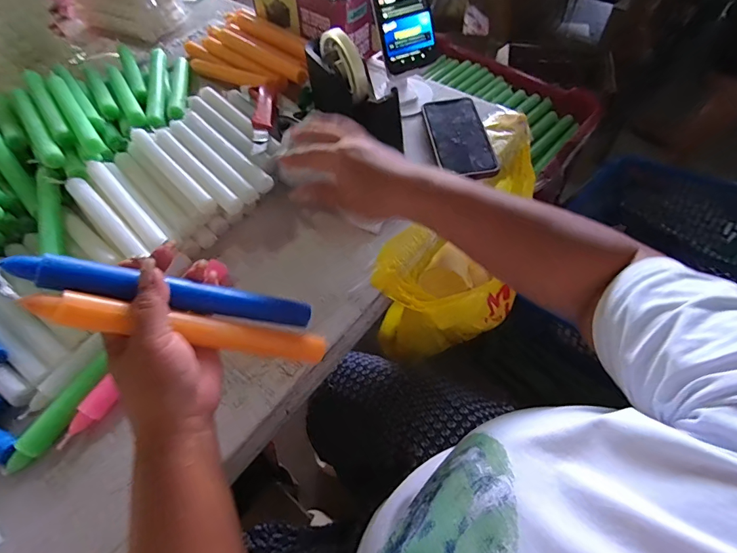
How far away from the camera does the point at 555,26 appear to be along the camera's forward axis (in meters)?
2.274

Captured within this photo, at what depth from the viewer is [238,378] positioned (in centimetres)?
40.5

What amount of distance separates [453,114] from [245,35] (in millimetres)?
394

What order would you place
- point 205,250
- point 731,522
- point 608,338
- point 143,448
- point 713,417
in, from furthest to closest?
point 205,250 → point 608,338 → point 143,448 → point 713,417 → point 731,522

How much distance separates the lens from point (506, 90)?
35.58 inches

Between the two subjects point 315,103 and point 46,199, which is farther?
point 315,103

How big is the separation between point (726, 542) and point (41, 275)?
38.0 centimetres

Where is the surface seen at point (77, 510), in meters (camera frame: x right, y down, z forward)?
(-0.260, 0.209, 0.360)

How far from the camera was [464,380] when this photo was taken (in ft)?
3.508

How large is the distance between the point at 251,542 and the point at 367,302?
0.383 metres

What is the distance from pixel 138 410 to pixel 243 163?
1.085 feet

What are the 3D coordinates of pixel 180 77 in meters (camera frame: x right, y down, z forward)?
(-0.320, -0.339, 0.684)

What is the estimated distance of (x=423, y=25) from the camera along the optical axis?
0.534 m

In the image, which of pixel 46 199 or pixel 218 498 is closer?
pixel 218 498

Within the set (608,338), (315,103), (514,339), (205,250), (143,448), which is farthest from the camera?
(514,339)

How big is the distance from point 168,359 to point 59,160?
0.405 metres

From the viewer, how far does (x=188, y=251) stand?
0.483 metres

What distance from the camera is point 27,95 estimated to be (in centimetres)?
58.4

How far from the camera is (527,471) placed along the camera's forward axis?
0.236 meters

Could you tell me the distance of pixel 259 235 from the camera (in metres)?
0.504

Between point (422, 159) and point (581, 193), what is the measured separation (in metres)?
0.873

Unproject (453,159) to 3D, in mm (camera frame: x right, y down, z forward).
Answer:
(115, -157, 528)

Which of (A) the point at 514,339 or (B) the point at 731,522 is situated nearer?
(B) the point at 731,522
